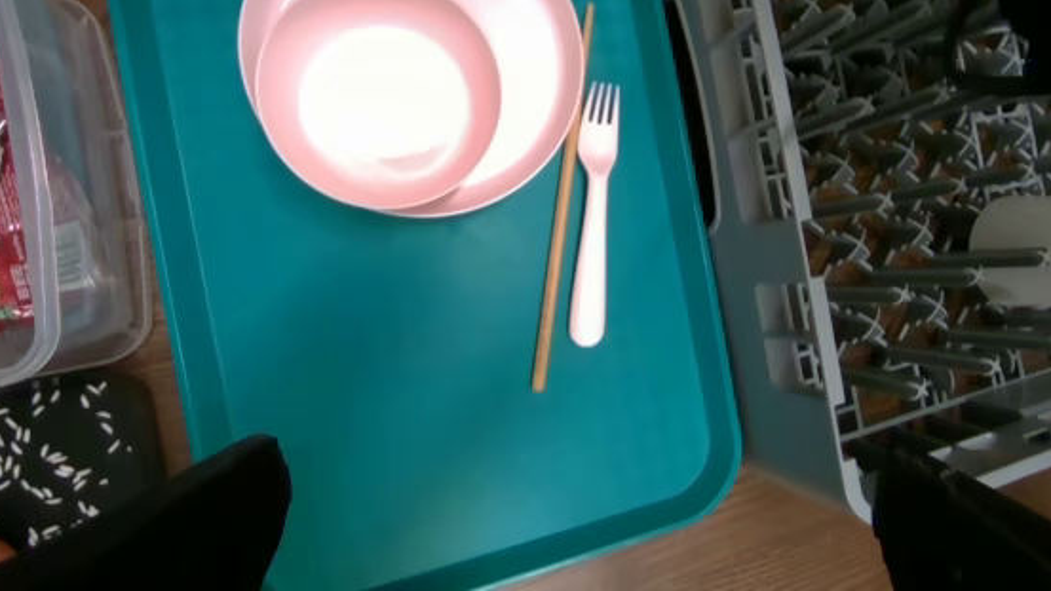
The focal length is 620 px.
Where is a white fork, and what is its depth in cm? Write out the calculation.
Location: (601, 128)
Opposite edges: (584, 346), (602, 85)
Size in pixels = sqrt((602 - 584)**2 + (346 - 85)**2) = 262 px
Actual size ~ 16.2 cm
Distance from the camera = focal length * actual size / size in pixels = 620 * 16.2 / 262 = 38.3 cm
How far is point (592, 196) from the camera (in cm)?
37.5
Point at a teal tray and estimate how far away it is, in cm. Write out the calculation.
Location: (356, 314)
Opposite edges: (160, 273), (692, 175)
Size in pixels = sqrt((692 - 160)**2 + (273 - 175)**2) = 541 px
Actual size ~ 30.0 cm
Distance from the camera = focal length * actual size / size in pixels = 620 * 30.0 / 541 = 34.4 cm
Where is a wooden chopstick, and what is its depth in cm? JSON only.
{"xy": [588, 27], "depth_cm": 38.7}
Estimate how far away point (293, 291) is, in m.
0.34
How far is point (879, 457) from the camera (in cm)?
37.7
